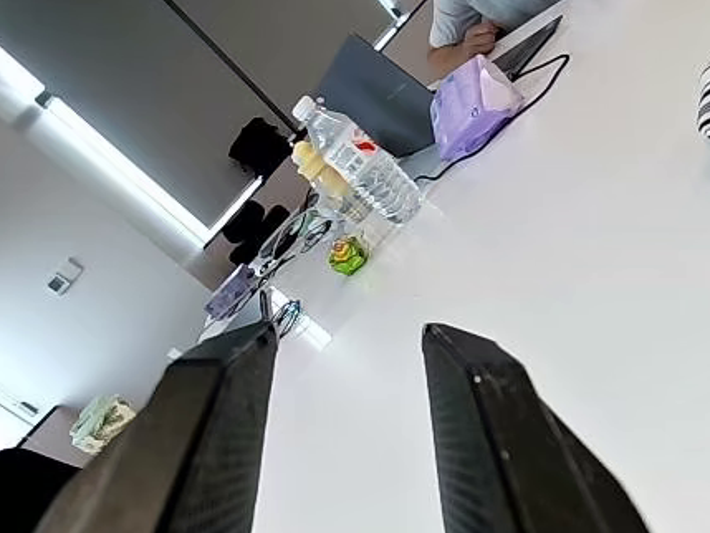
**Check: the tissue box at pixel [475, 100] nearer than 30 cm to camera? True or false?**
False

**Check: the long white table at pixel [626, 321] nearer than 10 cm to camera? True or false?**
False

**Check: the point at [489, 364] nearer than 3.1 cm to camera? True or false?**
False

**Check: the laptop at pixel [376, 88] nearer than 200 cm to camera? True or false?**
True

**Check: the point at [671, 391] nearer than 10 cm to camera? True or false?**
False

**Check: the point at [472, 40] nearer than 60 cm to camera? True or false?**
False

